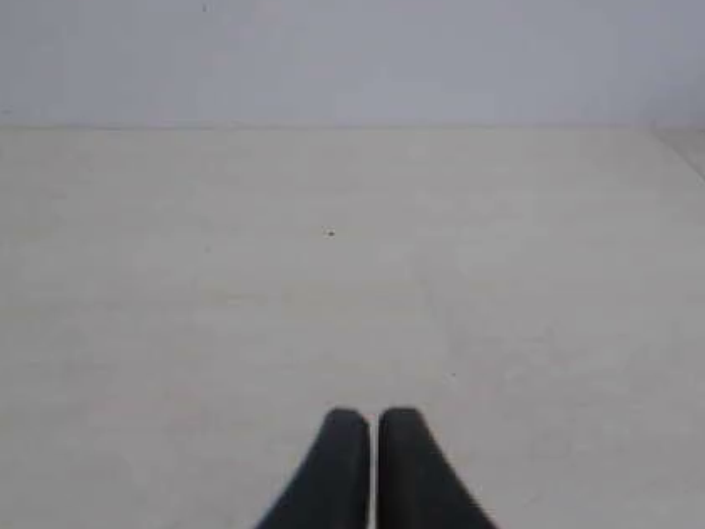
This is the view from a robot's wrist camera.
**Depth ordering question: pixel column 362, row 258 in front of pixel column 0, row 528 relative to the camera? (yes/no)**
no

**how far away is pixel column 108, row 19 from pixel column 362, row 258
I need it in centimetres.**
27.3

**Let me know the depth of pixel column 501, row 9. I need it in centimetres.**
64.1

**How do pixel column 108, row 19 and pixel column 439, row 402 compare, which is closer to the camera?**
pixel column 439, row 402

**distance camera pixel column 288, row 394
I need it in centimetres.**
40.9

